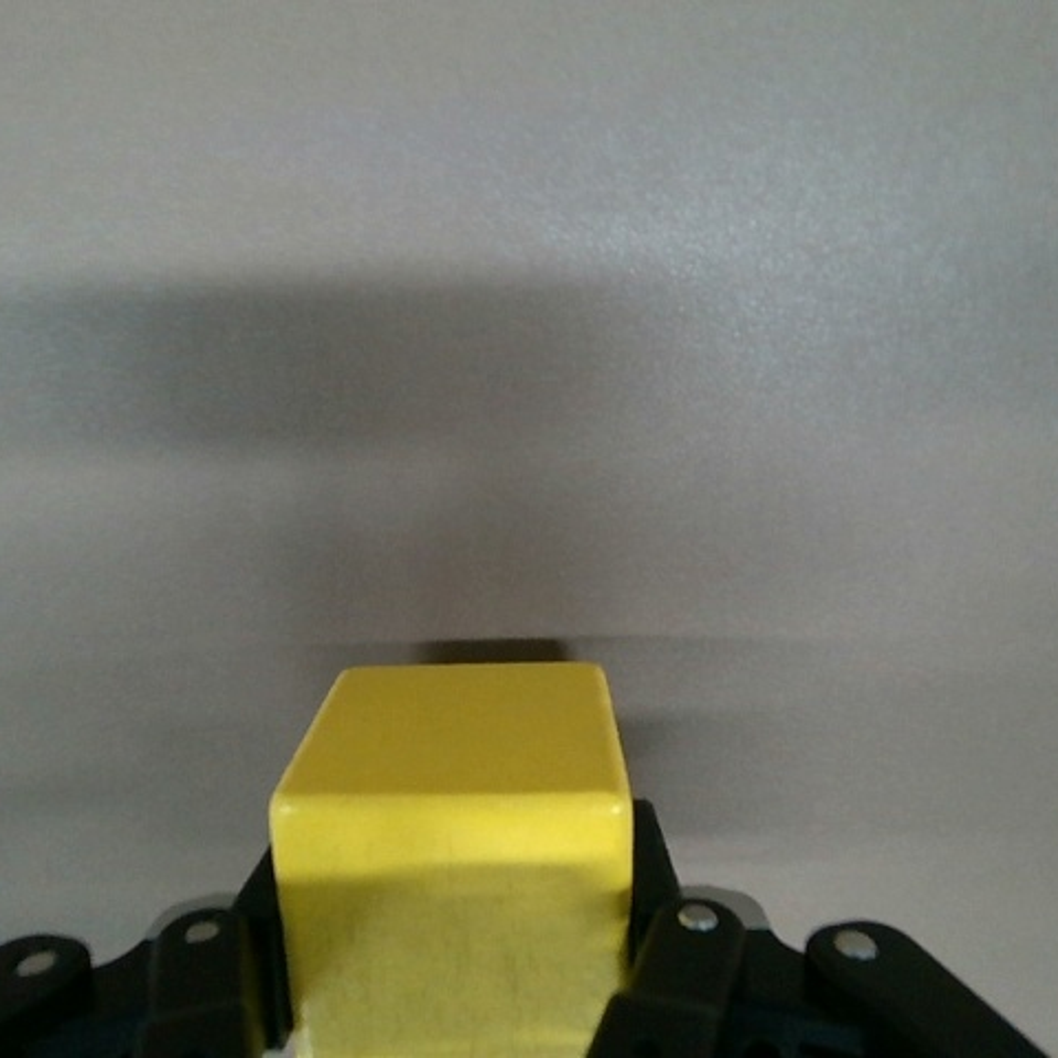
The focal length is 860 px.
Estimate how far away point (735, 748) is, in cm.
17.8
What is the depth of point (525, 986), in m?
0.121
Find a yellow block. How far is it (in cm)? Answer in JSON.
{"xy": [450, 810], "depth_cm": 11.8}
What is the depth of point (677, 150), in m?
0.151
